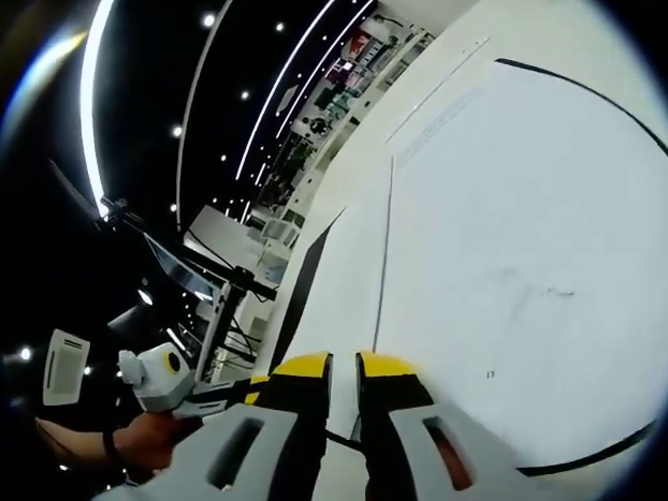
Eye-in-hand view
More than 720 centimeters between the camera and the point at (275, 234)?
no

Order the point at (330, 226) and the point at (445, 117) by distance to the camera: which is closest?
That's the point at (445, 117).

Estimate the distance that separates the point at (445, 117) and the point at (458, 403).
Best guess: 24.1 centimeters.

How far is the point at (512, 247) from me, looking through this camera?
7.5 centimeters.

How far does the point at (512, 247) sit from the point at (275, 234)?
Roughly 345.8 centimeters.

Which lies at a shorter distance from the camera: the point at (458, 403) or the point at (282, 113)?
The closer one is the point at (458, 403).

